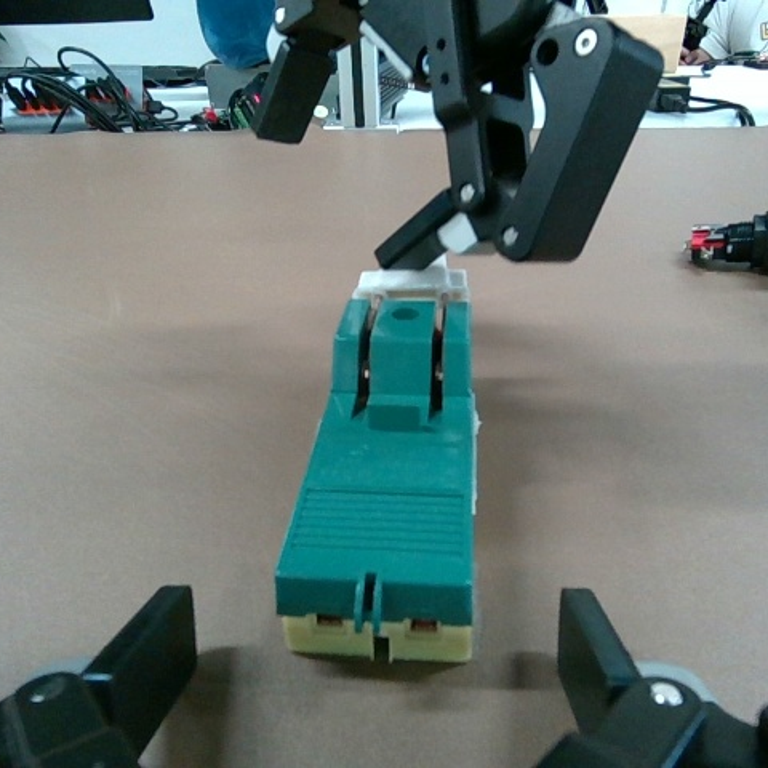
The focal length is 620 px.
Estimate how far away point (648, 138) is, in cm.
62.1
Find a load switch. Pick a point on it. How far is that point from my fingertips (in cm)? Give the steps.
Where the fingertips would meet: at (375, 625), depth ~ 16.4 cm
Load switch: at (383, 516), depth ~ 14.3 cm
Forward = object depth - fingertip depth = 14.3 - 16.4 = -2.1 cm
Right of the fingertips ~ 0.3 cm
Down from the fingertips ~ -3.3 cm
Total distance = sqrt(forward**2 + right**2 + down**2) = sqrt((-2.1)**2 + 0.3**2 + (-3.3)**2) = 3.9 cm
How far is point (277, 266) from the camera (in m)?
0.35
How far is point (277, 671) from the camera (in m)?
0.14
